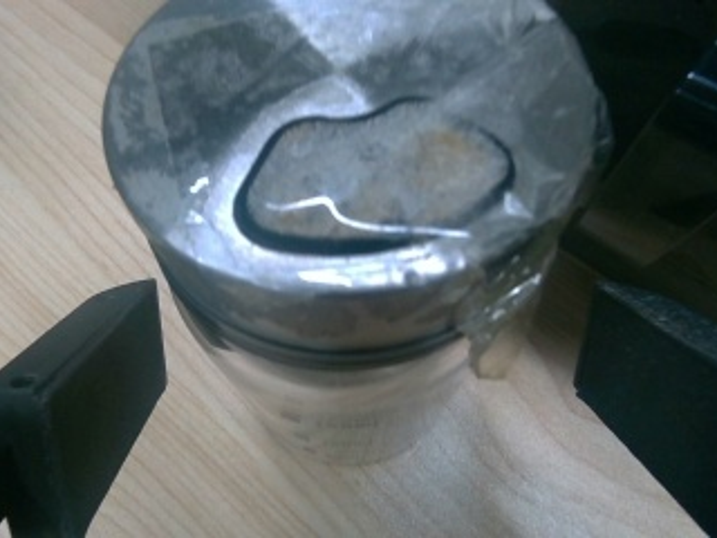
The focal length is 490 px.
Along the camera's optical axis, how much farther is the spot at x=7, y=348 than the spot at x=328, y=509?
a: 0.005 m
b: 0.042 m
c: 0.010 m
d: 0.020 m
d
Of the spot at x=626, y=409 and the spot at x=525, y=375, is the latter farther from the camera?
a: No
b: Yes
b
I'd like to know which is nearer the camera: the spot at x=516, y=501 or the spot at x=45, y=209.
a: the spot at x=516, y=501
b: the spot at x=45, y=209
a
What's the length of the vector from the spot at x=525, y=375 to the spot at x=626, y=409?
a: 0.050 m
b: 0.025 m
a
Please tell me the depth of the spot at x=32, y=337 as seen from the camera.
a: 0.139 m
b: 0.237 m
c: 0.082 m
a
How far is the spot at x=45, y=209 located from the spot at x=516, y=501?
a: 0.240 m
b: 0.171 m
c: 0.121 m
b
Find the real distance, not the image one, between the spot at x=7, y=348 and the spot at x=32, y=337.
0.008 m
